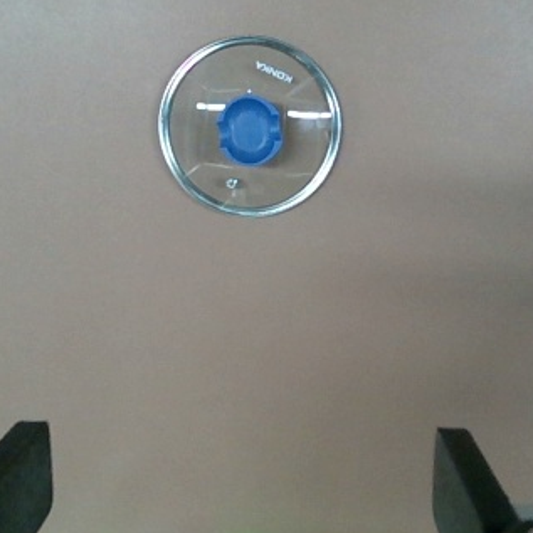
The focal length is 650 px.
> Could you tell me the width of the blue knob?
2.2in.
